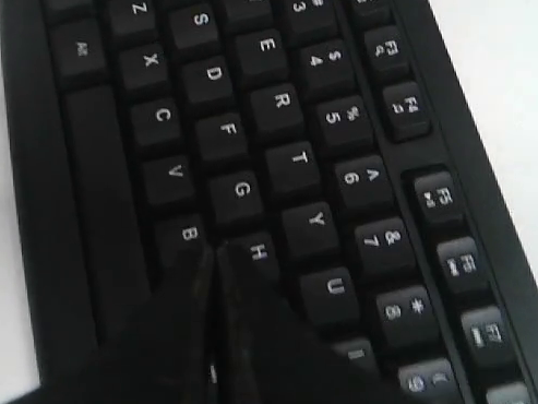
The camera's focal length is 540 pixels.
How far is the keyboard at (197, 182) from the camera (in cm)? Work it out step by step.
Actual size ≈ 14.8 cm
Opposite edges: (15, 182), (495, 182)
Apparent size = 495 − 15 = 480 px
Depth = focal length × actual size / apparent size = 540 × 14.8 / 480 = 16.6 cm
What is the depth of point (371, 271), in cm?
15.3
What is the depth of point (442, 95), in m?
0.168
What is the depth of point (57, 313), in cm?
16.1
